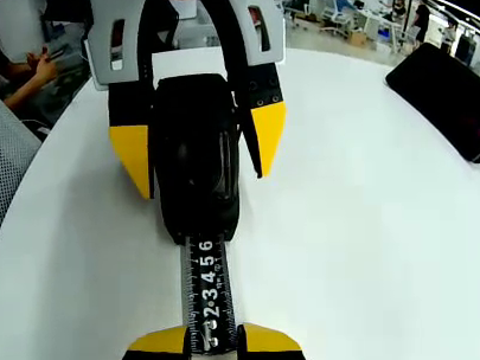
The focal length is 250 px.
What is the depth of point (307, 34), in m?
2.893
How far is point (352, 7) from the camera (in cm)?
268.1
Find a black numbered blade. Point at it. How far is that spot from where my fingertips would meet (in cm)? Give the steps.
Where the fingertips would meet: pixel (221, 316), depth: about 12.5 cm
Black numbered blade: pixel (205, 265), depth: about 13.7 cm
Ahead = object depth - fingertip depth = 13.7 - 12.5 = 1.2 cm
Right of the fingertips: about -0.9 cm
Down from the fingertips: about -2.6 cm
Total distance = sqrt(ahead^2 + right^2 + down^2) = sqrt(1.2^2 + (-0.9)^2 + (-2.6)^2) = 3.0 cm
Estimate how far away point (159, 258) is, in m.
0.158
